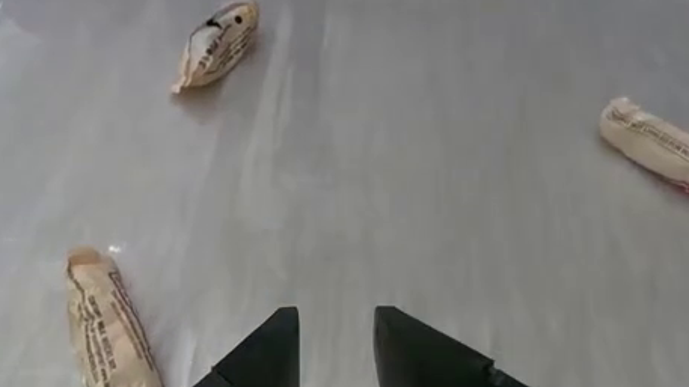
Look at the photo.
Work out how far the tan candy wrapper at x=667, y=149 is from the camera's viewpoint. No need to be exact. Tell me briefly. Roughly 24 cm from the viewpoint.
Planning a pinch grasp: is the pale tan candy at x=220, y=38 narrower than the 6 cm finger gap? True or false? True.
